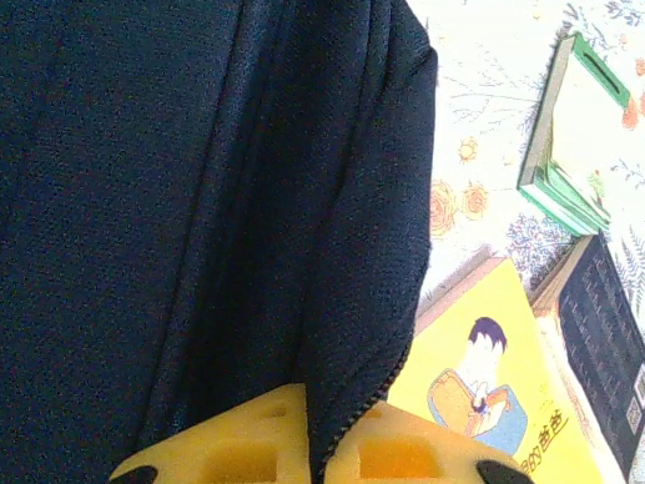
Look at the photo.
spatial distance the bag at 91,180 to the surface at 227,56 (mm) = 38
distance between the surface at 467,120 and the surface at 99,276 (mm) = 317
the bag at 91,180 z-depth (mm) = 94
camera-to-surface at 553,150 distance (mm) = 371
